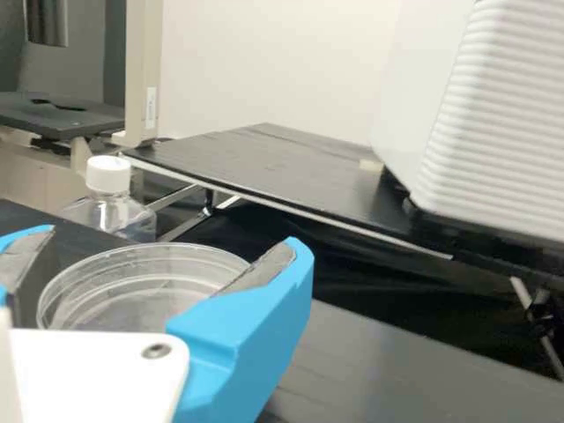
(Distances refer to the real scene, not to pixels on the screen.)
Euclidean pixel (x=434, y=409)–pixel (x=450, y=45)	11 inches.
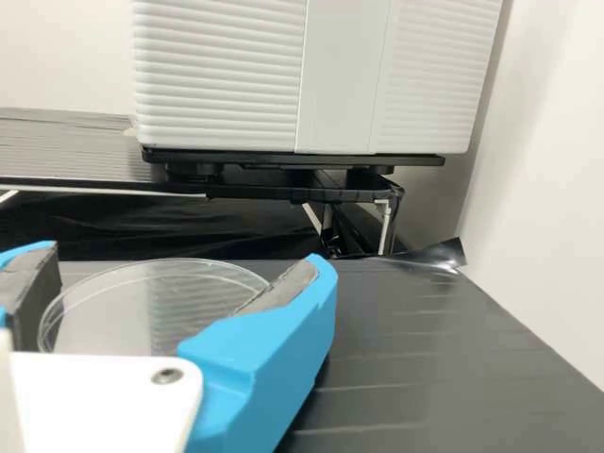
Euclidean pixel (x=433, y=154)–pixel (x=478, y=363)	14 inches.
